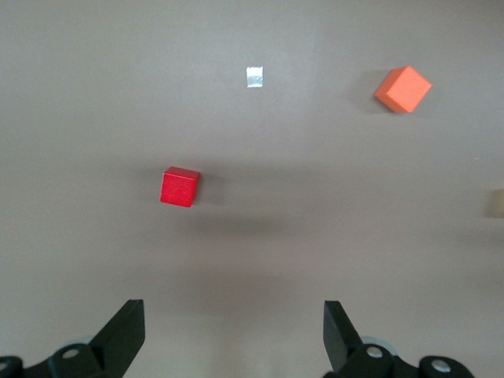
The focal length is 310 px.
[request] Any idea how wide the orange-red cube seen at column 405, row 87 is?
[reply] About 64 millimeters, judging by the image.
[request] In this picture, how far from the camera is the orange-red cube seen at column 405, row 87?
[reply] Close to 448 millimeters.
